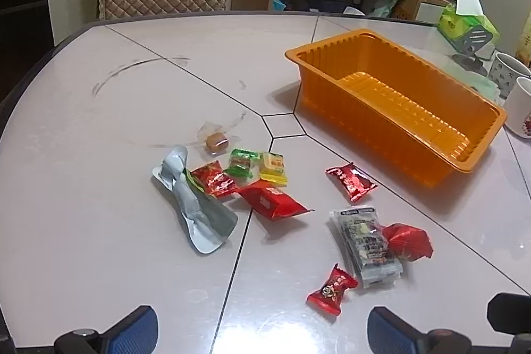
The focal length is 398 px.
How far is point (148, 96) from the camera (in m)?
0.502
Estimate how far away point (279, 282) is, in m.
0.352
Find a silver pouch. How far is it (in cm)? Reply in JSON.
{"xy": [195, 209], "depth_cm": 36.7}
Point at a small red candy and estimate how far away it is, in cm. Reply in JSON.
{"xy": [330, 290], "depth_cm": 33.2}
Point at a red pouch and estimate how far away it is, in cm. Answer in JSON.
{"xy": [406, 241], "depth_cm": 34.3}
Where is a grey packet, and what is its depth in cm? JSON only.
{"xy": [366, 244], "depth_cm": 35.9}
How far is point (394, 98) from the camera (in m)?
0.580
